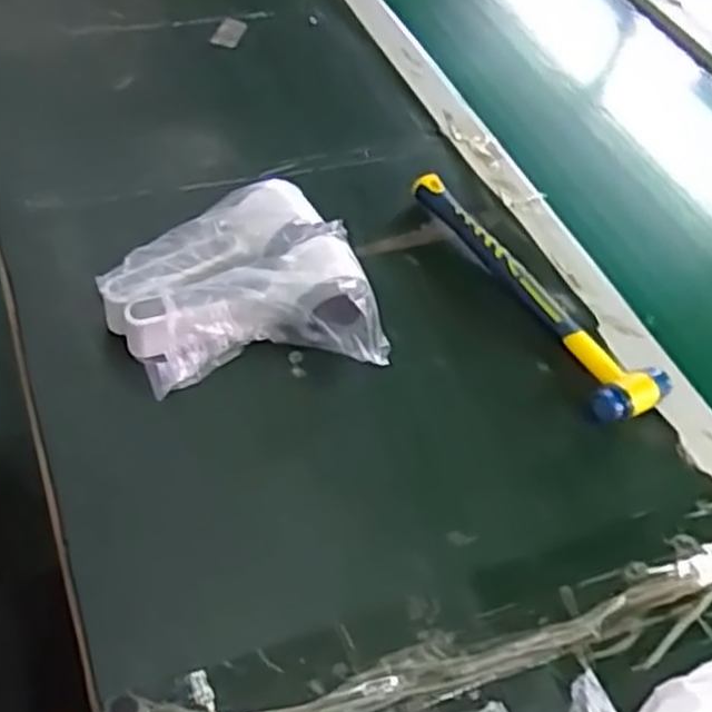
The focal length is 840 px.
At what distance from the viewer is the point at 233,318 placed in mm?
547

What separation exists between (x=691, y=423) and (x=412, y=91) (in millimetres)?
400

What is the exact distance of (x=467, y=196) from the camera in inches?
28.03

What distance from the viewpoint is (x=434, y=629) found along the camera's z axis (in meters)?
0.49

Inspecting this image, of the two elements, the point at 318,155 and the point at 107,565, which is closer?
the point at 107,565

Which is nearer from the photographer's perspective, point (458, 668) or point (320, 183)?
point (458, 668)

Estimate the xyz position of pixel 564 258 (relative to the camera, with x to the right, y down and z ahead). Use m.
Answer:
(0.165, -0.080, 0.701)

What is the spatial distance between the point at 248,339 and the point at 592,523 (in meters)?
0.24

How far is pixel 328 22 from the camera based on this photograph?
0.84 m

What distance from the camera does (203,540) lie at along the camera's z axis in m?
0.51

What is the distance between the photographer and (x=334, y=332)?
1.869ft

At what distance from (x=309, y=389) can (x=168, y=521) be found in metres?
0.13

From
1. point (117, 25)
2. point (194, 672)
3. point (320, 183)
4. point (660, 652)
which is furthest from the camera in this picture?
point (117, 25)

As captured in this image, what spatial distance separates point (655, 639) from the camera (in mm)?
506

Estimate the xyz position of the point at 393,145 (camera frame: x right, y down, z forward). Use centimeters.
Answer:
(3.2, -18.9, 75.0)

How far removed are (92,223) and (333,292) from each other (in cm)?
22.6

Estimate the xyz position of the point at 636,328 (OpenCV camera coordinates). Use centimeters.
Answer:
(20.6, -2.2, 65.8)

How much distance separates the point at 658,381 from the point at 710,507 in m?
0.09

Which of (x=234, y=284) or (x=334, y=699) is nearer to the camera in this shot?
(x=334, y=699)

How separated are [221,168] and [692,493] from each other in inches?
17.07

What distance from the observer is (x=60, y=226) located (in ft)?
2.11

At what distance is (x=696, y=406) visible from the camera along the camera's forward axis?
613 millimetres

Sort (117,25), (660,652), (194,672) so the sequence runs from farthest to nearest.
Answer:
(117,25), (660,652), (194,672)
